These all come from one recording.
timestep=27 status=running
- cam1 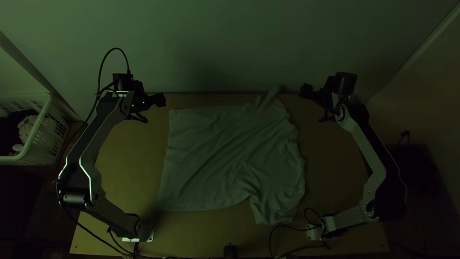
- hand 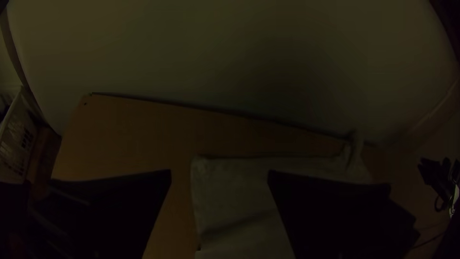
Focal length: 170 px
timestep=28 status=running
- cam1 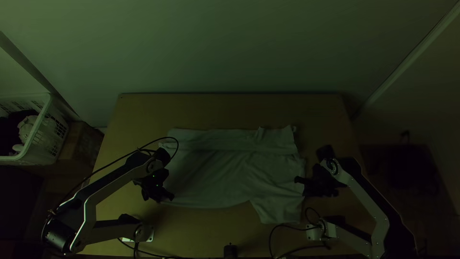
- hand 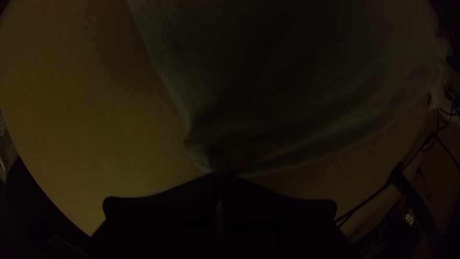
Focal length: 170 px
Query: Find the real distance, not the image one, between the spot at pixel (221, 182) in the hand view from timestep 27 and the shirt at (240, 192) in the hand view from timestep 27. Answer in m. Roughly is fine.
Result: about 0.04 m
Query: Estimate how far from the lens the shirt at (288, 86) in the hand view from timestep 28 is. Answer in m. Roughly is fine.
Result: about 0.09 m
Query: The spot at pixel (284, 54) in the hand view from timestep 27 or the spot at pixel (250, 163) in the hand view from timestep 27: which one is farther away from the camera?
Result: the spot at pixel (250, 163) in the hand view from timestep 27
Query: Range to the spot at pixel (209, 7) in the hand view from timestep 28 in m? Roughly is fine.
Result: about 0.07 m
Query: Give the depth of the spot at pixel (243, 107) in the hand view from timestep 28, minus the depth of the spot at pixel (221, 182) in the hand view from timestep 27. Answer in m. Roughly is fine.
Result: -0.20 m
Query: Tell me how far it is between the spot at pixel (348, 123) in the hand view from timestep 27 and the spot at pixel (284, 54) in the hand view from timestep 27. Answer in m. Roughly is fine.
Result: about 0.39 m
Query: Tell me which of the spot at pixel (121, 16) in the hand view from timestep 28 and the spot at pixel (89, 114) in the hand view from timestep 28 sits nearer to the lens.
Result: the spot at pixel (121, 16) in the hand view from timestep 28
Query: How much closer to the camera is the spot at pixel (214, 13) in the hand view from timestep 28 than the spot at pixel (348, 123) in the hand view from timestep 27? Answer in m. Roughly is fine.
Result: 0.37 m
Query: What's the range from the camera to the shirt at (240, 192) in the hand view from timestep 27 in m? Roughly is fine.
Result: about 0.29 m
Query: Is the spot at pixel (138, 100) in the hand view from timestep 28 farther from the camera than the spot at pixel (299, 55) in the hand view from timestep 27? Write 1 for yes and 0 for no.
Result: 0
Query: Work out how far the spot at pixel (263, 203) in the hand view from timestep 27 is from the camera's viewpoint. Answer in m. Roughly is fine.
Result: about 0.29 m
